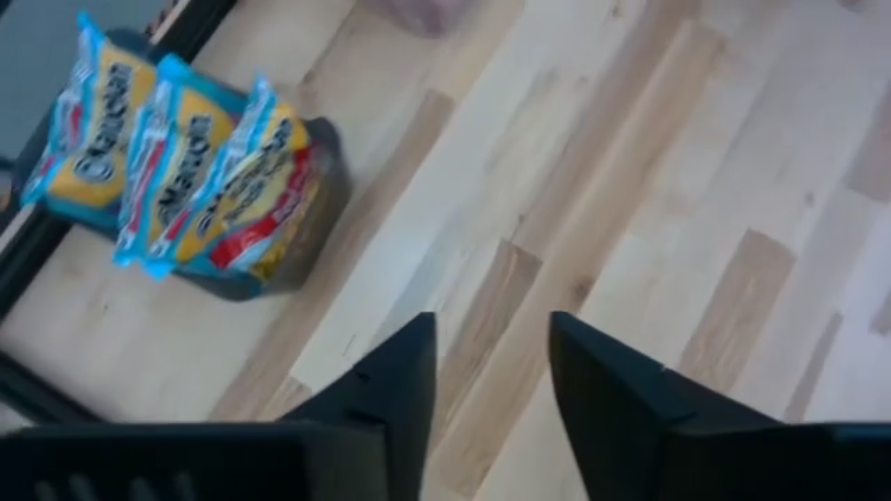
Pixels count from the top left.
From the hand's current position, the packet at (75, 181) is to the left.
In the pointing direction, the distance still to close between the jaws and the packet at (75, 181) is 193 mm.
